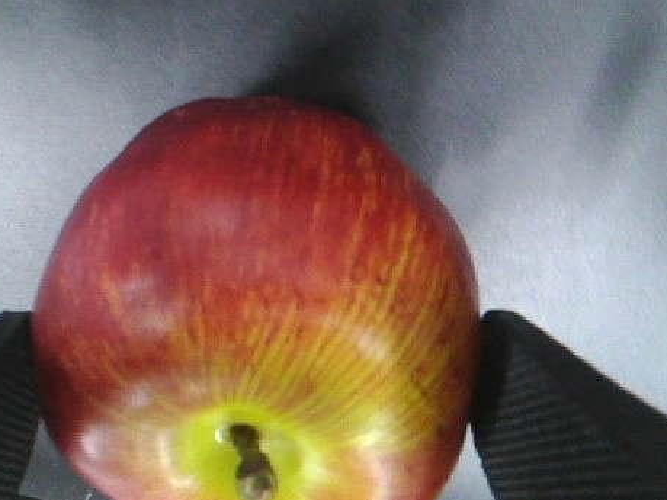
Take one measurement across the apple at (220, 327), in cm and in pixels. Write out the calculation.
Physical span ≈ 6.6 cm
Edges: (34, 327), (477, 327)
Span in pixels = 477 - 34 = 443 px
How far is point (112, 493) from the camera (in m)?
0.11
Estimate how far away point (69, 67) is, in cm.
17.0
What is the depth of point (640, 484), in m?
0.07
